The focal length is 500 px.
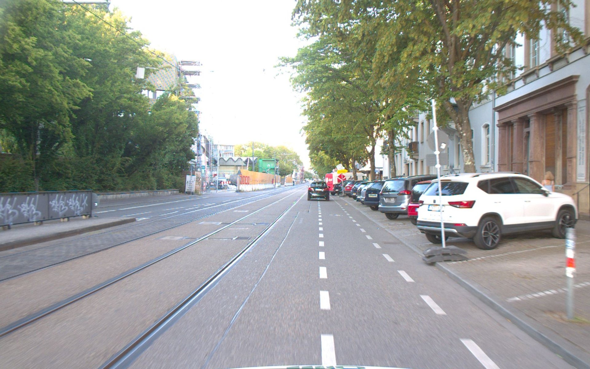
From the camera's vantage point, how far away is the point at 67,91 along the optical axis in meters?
25.1

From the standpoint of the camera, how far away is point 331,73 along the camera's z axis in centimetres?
3106

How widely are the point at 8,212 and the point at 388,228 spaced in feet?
36.4

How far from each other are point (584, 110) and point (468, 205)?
29.2ft

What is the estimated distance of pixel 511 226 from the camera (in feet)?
36.6

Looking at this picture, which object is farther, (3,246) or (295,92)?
(295,92)

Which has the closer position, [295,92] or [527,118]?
[527,118]

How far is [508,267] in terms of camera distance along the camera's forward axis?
27.2ft

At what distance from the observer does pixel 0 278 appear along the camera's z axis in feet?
23.6

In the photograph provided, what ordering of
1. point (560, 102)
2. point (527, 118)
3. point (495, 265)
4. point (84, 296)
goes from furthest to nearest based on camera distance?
point (527, 118) → point (560, 102) → point (495, 265) → point (84, 296)

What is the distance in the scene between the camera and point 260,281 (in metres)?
7.29

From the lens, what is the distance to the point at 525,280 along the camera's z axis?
7297mm

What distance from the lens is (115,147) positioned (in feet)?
121

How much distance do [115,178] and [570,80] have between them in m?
32.1

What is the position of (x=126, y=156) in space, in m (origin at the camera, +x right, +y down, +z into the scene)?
(-13.07, -1.81, 37.43)

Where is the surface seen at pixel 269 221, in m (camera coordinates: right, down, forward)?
(-1.07, 1.35, 17.76)

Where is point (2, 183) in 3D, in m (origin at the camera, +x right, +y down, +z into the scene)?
(-16.44, 0.10, 27.42)

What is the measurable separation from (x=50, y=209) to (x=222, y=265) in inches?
368

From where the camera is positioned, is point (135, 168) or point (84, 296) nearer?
point (84, 296)

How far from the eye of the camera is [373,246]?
11630 millimetres

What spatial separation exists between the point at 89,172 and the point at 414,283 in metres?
32.2

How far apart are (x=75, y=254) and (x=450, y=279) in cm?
702

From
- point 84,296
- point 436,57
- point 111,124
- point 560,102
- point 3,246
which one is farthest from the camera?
point 111,124
